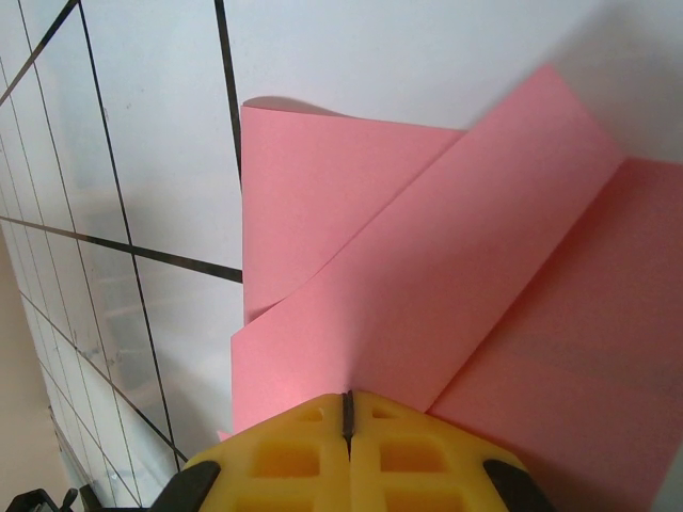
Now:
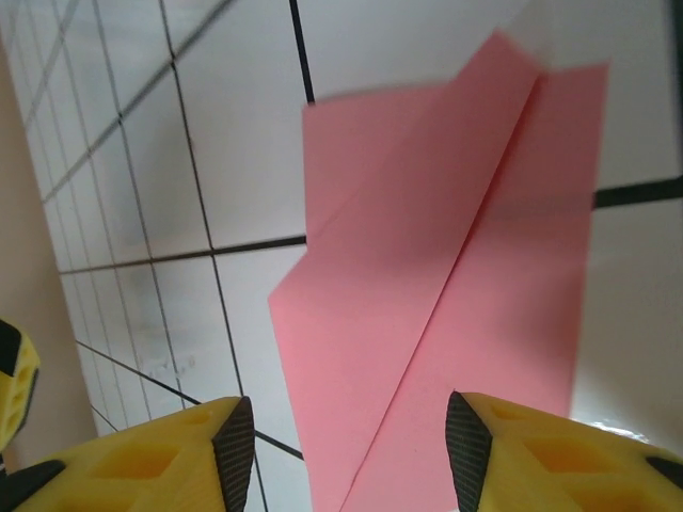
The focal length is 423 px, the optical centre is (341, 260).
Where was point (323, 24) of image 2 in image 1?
out of view
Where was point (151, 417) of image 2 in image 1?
[87, 392]
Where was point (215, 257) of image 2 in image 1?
[135, 256]
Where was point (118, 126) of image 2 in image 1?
[32, 66]
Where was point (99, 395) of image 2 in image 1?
[43, 350]
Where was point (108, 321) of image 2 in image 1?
[44, 282]
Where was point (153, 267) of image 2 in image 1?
[77, 242]
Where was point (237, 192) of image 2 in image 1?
[153, 186]
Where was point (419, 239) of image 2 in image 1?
[362, 323]
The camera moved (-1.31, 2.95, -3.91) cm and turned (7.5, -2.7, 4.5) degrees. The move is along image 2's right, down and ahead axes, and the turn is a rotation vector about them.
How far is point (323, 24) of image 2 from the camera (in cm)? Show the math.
Same point in image 1: out of view, so can't triangulate
Estimated depth ≈ 13.3 cm
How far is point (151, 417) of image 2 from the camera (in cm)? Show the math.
Same point in image 1: (87, 392)
Lens distortion: small
Corrected for the turn = (87, 392) rotated by (-7.5, 2.7, -4.5) degrees = (114, 471)
Parallax in y = 471 - 417 = 54 px
Pixels from centre = 471 - 260 = 211 px
Depth = (focal length × move down - pixels from centre × move ahead) / parallax = (423 × 2.95 - 211 × (-3.91)) / 54 = (1247.85 - (-825.01)) / 54 = 2072.86 / 54 = 38.4 cm
